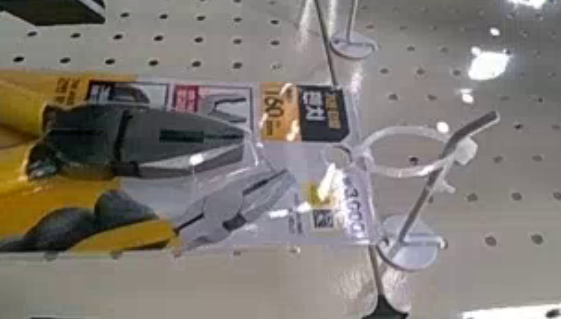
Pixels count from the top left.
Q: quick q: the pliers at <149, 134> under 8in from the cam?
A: yes
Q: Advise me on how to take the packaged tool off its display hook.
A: Support the weight of the tool with a firm grip and ease the plastic loop off the end of the hook without yanking it.
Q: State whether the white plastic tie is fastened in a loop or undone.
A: Fastened in a loop.
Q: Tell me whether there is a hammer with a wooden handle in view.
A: No, there isn't.
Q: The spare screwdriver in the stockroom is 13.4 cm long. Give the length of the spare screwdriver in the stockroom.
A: The spare screwdriver in the stockroom is 13.4 cm long.
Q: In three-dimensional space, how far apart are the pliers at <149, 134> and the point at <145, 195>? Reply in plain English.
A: Taking depth into account, the pliers at <149, 134> and the point at <145, 195> are 0.8in apart.
